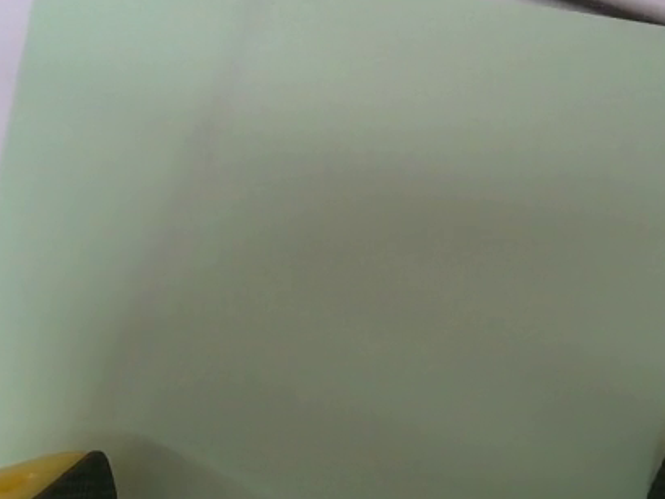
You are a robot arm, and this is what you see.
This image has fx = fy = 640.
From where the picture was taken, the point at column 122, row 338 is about 0.100 m away.
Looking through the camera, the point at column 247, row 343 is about 0.097 m away.
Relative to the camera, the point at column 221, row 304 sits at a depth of 0.098 m.
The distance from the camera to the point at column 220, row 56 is 0.099 m.
